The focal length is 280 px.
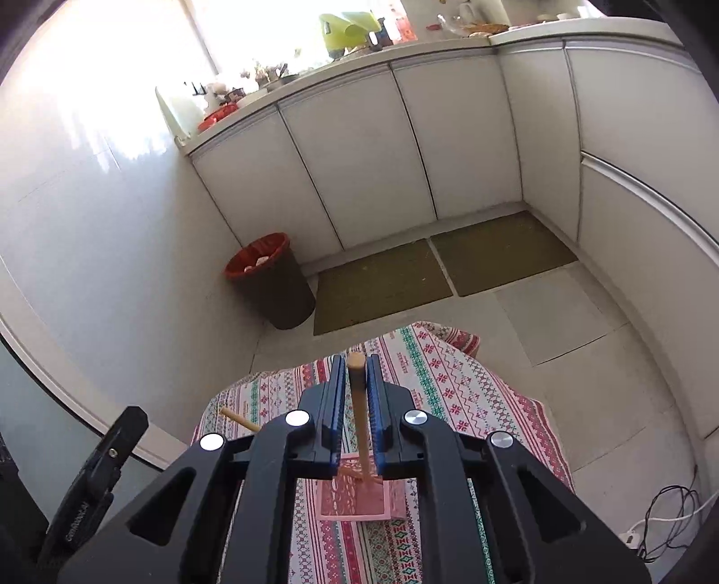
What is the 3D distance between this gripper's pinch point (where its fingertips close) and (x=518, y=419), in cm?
30.4

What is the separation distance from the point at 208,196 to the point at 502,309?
1118mm

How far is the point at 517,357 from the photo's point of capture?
619 mm

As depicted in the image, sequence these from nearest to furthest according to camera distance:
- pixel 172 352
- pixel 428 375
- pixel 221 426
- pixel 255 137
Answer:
pixel 428 375 → pixel 221 426 → pixel 172 352 → pixel 255 137

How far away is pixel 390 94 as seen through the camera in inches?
28.84

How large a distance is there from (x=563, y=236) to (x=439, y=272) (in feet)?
1.684

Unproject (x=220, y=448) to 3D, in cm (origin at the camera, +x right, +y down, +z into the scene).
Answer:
(-3.8, 4.2, 6.3)

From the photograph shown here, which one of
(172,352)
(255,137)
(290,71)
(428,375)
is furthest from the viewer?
(290,71)

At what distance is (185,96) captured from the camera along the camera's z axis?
793mm

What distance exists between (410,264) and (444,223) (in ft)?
0.776

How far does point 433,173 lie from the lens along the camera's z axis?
92.3cm

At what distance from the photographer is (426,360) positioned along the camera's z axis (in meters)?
0.425

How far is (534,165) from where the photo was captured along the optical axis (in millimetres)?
766

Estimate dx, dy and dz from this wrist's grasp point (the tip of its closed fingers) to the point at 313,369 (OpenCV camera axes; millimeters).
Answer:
(-75, 93, 352)

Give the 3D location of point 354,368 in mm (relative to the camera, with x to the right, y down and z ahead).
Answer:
(0, 30, 114)

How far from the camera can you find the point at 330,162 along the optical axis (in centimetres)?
89.5

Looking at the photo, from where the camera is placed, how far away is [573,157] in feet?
1.721

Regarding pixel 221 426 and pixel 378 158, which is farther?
pixel 378 158

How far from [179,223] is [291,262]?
1.376 ft

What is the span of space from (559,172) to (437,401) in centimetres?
80.1

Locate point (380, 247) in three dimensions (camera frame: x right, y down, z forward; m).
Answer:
(0.107, -0.209, 1.152)

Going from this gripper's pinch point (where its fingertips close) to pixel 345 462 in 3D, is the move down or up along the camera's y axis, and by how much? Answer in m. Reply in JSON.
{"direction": "down", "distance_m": 0.146}

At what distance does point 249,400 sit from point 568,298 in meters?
0.898

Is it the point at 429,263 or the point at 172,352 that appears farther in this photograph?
the point at 429,263

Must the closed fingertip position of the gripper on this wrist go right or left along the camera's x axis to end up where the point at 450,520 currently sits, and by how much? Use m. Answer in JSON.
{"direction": "right", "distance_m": 0.019}

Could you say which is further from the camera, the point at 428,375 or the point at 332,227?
the point at 332,227

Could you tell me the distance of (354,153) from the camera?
875 millimetres
